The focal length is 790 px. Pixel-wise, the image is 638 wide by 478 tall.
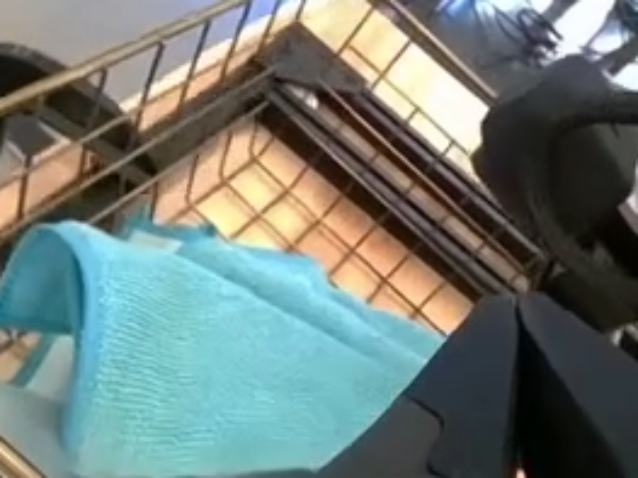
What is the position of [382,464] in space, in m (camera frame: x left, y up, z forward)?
(-0.005, -0.017, 0.062)

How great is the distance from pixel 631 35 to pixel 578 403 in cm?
274.4

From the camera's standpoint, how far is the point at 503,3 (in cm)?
237.5

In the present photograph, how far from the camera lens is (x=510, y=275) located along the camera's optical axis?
0.491 meters

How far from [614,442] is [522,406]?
25 millimetres

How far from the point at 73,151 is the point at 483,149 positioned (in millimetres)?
234

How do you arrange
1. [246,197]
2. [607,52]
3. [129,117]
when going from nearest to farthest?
[129,117] < [246,197] < [607,52]

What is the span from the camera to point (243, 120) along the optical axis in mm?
465

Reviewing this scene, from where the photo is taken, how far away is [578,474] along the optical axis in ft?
0.237

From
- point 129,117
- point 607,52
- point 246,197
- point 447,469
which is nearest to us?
point 447,469

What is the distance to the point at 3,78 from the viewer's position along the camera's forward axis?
1.220 feet

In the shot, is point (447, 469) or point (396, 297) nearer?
point (447, 469)

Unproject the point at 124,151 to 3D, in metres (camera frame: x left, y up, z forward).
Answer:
(0.090, 0.042, 0.388)

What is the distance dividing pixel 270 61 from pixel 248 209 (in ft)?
0.326

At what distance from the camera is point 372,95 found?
0.503 m

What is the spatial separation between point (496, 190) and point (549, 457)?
0.135 metres

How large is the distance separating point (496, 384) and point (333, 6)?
21.32 inches

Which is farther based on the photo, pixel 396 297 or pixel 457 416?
pixel 396 297

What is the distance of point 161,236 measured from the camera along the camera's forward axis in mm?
374

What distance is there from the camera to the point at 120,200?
0.385 metres

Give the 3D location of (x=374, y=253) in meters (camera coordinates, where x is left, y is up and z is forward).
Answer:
(-0.034, -0.008, 0.460)

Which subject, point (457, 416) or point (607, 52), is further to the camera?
point (607, 52)

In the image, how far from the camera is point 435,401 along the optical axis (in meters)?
0.072
